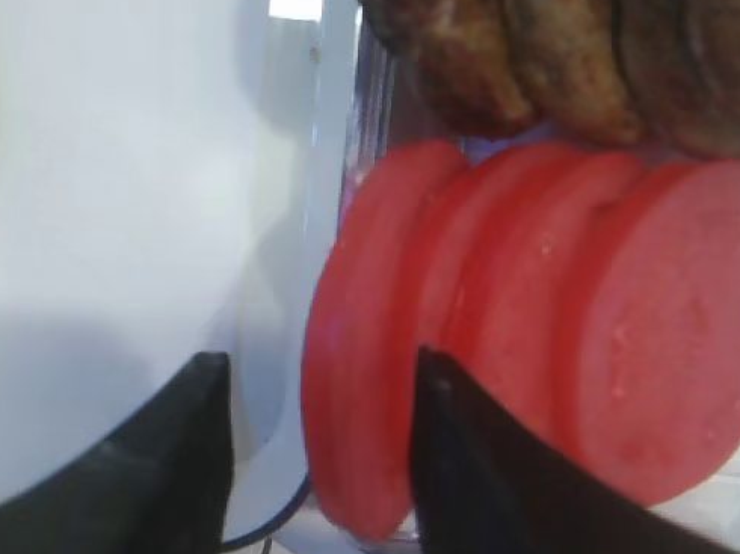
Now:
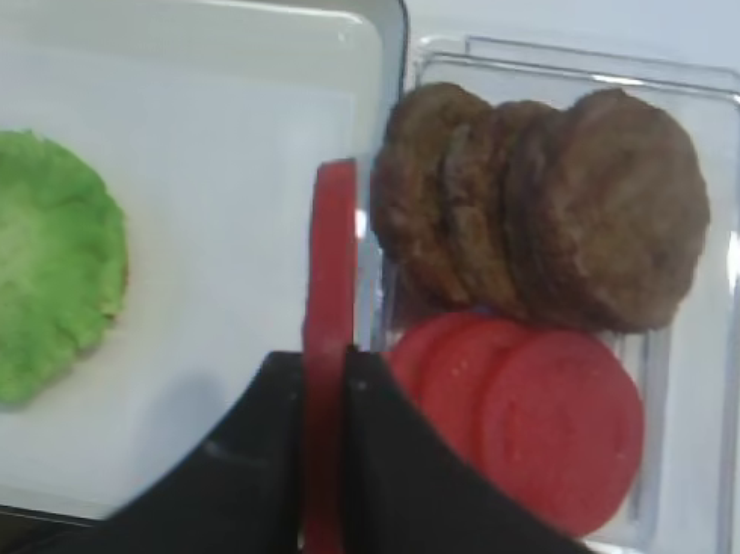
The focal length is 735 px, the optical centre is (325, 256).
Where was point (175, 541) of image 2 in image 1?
on the gripper
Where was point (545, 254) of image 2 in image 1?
[719, 14]
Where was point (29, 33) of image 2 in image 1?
out of view
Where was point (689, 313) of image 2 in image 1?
out of view
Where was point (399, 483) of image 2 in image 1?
on the gripper
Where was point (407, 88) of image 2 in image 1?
out of view
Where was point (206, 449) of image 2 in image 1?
on the gripper
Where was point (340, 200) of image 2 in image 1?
moved
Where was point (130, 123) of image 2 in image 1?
out of view
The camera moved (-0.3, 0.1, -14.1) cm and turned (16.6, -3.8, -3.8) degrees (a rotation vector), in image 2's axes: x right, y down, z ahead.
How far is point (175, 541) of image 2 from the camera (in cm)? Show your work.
In image 1: it moves with the camera, so can't triangulate
Depth ≈ 6.4 cm
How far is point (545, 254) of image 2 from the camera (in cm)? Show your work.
In image 1: (719, 14)
Lens distortion: small
Corrected for the turn = (719, 14) rotated by (-16.6, 3.8, 3.8) degrees = (772, 258)
Shift in x = 772 − 545 = 227 px
Pixels from centre = 772 − 325 = 447 px
Depth = (focal length × move right − pixels from centre × move ahead) / shift = (735 × (-0.3) − 447 × (-14.1)) / 227 = (-220.5 − (-6302.7)) / 227 = 6082.2 / 227 = 26.8 cm
